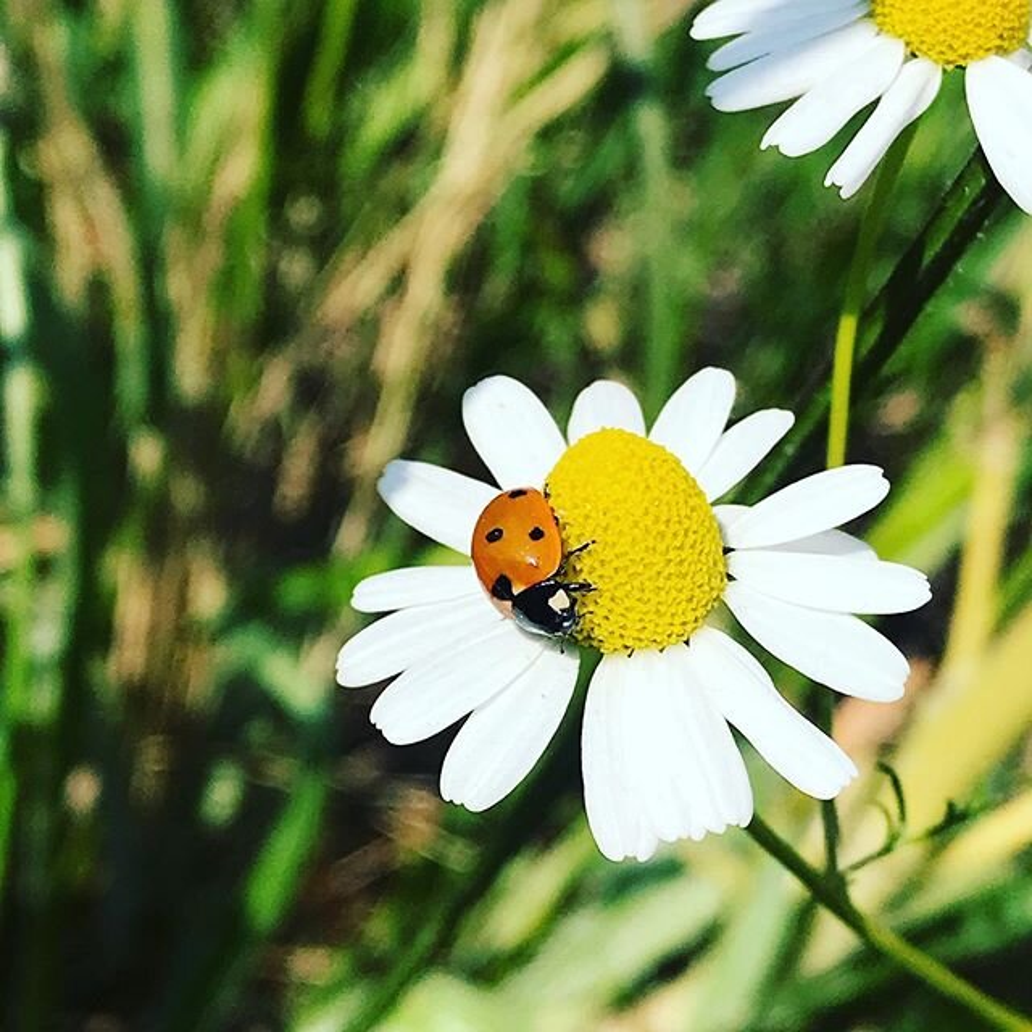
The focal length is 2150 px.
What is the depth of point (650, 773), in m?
0.09
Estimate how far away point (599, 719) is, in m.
0.10
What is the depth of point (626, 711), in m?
0.10
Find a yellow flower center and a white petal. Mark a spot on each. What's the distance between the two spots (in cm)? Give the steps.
Yellow flower center: pixel (636, 542), depth ≈ 9.9 cm
White petal: pixel (611, 765), depth ≈ 9.5 cm
Gap in the image plane ≈ 1.0 cm
Depth gap = 9.9 - 9.5 = 0.4 cm
Straight-line distance = sqrt(gap in the image plane^2 + depth gap^2) = sqrt(1.0^2 + 0.4^2) = 1.1 cm
